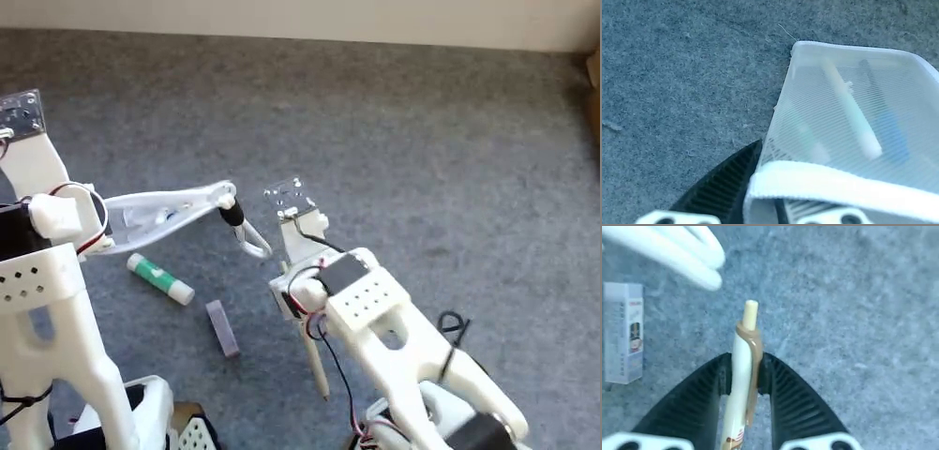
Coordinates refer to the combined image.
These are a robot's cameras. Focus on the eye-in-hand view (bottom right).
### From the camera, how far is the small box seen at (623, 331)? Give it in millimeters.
153 millimeters

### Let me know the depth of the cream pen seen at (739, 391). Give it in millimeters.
124 millimeters

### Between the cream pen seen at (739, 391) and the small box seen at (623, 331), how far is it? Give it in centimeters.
8.0 centimeters

